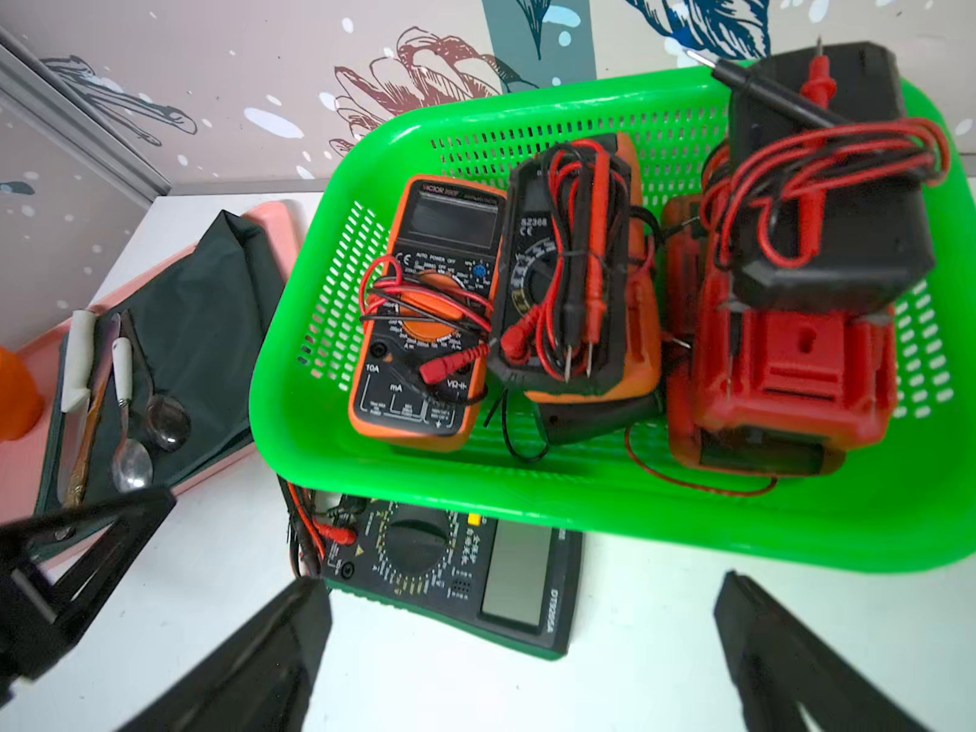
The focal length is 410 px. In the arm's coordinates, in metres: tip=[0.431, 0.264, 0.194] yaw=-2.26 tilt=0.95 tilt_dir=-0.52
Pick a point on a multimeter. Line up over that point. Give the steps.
Multimeter: at (450, 565)
Where the gripper would land: (585, 590)
Error right in the image ≈ -0.079 m
Error up in the image ≈ 0.011 m
Image right, in the arm's axes = (cos(yaw), sin(yaw)) = (cos(-2.26), sin(-2.26)) = (-0.636, -0.772)
Image up, in the arm's axes = (-sin(yaw), cos(yaw)) = (0.772, -0.636)
Move = error right · image right + error up · image up = -0.079 · (-0.636, -0.772) + 0.011 · (0.772, -0.636) = (0.059, 0.054) m
Target = tip + move = (0.431, 0.264) + (0.059, 0.054) = (0.490, 0.318) m
Length of the move = √(0.059² + 0.054²) = 0.080 m
Lined up before the move (within 0.02 m)? 0.080 ≥ 0.02, so no
